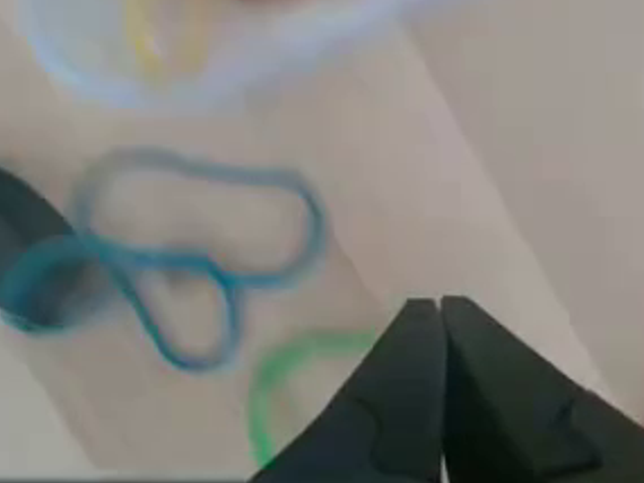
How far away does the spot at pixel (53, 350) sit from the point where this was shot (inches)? Roughly 8.2 in
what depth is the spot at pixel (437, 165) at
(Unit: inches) Roughly 8.1 in
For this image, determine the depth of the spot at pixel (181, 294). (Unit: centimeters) Roughly 20.8 cm
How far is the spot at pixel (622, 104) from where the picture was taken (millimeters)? Roughly 206 mm
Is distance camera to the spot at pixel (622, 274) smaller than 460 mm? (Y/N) Y
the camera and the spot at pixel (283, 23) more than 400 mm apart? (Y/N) N
